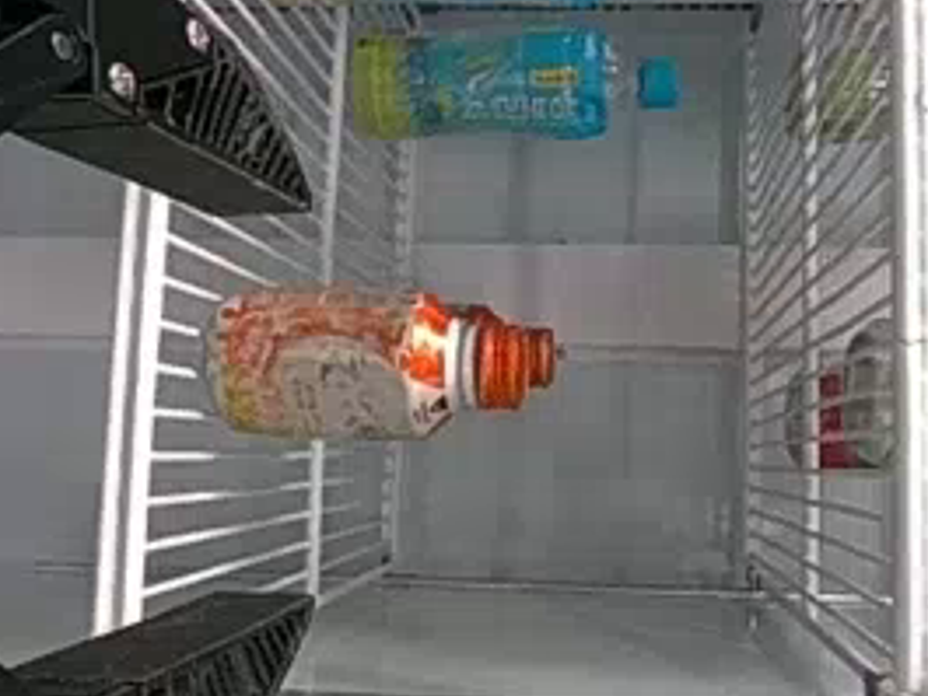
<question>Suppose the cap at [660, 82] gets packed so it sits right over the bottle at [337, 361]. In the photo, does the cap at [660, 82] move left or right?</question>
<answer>left</answer>
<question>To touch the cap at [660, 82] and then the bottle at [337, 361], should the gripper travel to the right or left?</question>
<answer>left</answer>
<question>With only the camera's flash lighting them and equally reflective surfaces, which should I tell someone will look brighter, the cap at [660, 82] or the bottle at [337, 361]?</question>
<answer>the bottle</answer>
